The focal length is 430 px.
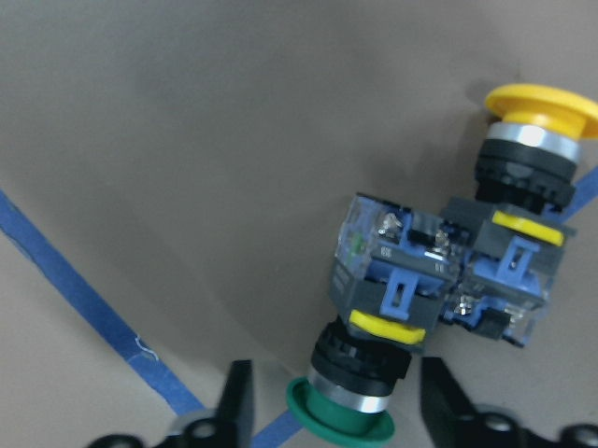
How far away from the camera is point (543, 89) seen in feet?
0.42

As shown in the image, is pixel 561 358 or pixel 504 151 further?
pixel 561 358

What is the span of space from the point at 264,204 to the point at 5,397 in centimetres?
11.6

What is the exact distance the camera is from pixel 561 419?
0.587 feet

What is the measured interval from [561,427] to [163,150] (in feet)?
0.63

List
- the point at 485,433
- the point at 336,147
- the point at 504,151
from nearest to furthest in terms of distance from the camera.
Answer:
the point at 485,433 < the point at 504,151 < the point at 336,147

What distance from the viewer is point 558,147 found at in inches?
5.06

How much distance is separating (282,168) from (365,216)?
0.124 feet

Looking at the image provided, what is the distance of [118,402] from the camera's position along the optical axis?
0.523ft

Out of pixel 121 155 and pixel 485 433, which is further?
pixel 121 155

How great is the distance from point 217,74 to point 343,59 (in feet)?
0.14

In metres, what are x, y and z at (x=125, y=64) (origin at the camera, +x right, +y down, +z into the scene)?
(-0.058, -0.053, 0.143)

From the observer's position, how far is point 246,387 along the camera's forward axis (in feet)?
0.43

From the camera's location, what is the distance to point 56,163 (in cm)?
14.6

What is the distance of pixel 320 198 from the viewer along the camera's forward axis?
15.6cm

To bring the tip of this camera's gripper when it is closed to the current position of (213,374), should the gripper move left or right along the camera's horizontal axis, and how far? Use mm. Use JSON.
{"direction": "left", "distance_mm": 45}

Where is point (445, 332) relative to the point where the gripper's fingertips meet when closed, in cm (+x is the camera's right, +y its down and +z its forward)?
(4.3, -1.6, 0.8)

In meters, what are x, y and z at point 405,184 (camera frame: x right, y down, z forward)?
(0.038, -0.015, 0.159)

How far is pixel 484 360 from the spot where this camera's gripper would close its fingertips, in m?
0.06

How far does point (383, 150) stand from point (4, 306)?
5.69 inches

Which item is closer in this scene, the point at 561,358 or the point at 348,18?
the point at 348,18

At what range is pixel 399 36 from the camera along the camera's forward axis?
0.15 m

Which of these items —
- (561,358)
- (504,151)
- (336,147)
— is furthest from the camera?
(561,358)

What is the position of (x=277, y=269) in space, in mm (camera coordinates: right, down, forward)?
(-9, 16, 158)

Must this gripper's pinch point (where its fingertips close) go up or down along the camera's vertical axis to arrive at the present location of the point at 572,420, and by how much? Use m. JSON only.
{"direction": "down", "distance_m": 0.024}

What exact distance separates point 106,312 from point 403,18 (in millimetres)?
147

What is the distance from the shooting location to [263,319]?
161mm
